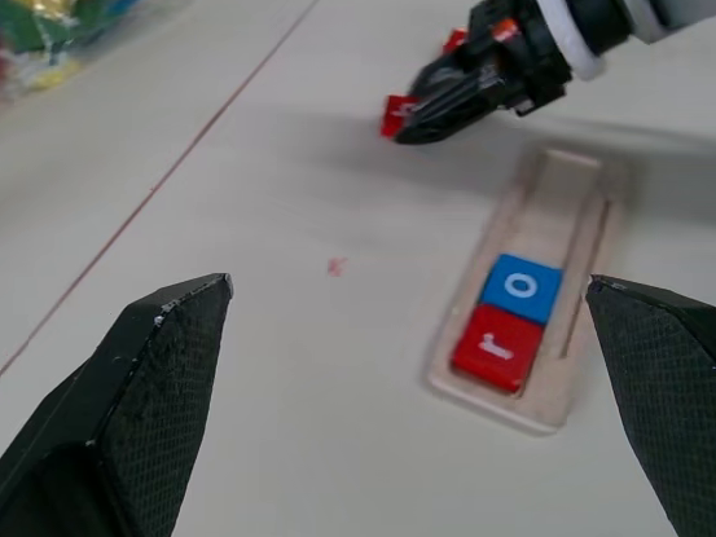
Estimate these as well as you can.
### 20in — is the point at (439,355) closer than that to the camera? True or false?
True

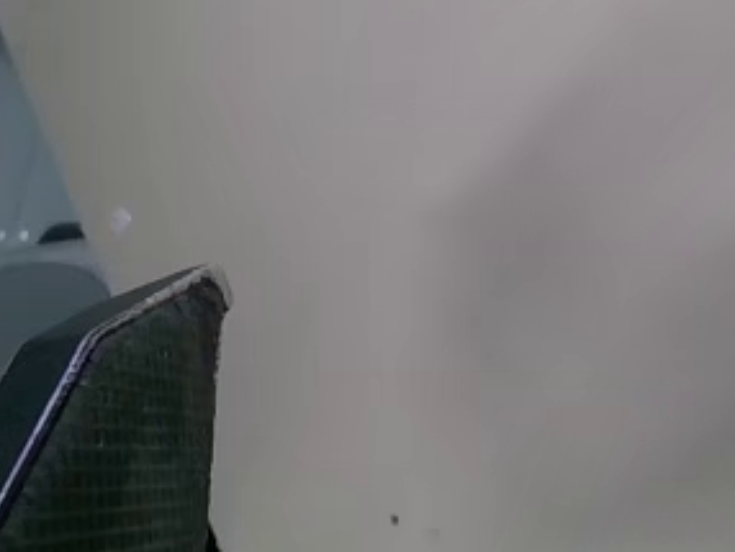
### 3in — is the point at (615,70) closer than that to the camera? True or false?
False

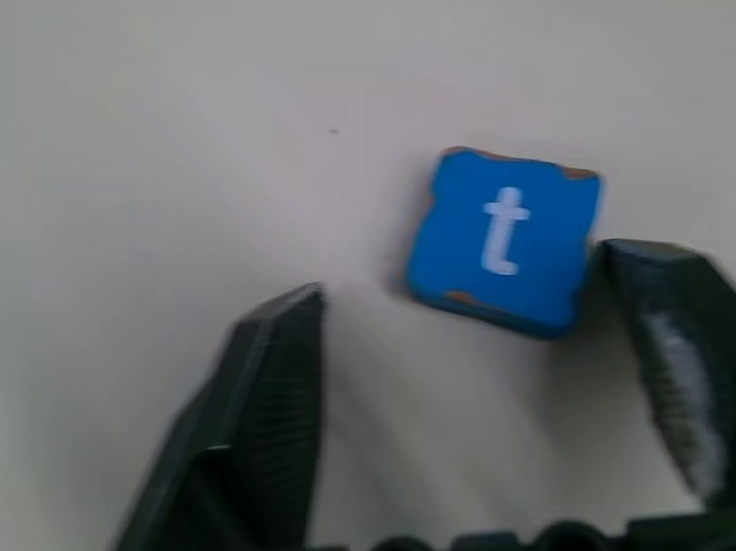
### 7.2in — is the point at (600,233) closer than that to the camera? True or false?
True

